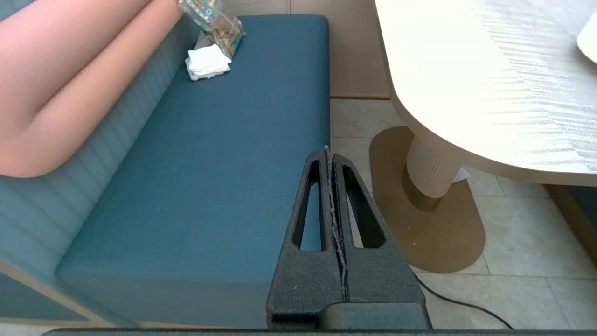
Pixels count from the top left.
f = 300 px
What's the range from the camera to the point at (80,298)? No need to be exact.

698mm

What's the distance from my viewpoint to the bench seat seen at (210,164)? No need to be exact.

770mm

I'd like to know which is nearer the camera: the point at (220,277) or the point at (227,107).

The point at (220,277)

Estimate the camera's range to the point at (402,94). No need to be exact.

426mm

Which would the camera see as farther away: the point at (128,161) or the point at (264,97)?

The point at (264,97)

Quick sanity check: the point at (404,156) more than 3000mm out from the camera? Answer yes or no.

No

